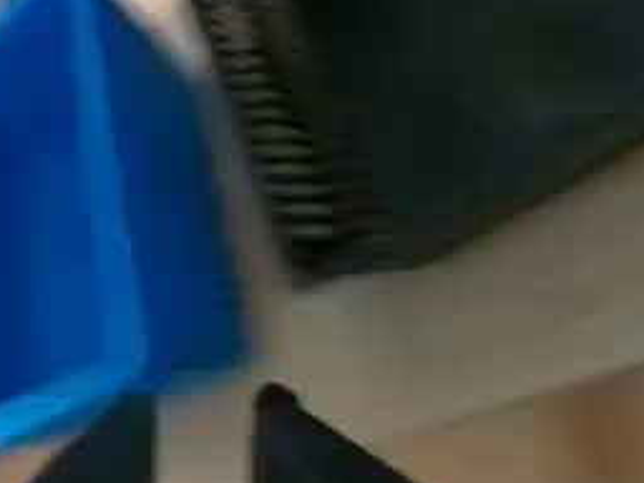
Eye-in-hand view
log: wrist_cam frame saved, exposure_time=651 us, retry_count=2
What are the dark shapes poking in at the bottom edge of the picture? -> the black gripper fingers
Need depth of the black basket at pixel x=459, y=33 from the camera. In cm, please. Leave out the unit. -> 25.9
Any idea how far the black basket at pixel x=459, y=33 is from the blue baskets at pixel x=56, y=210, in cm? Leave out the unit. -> 16.8
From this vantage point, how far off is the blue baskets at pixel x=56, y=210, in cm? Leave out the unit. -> 32.5
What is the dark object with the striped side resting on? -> a pale, flat surface
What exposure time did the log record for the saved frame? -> The log recorded an exposure time of 651 us.
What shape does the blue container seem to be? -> It looks like a rectangular box with straight sides.
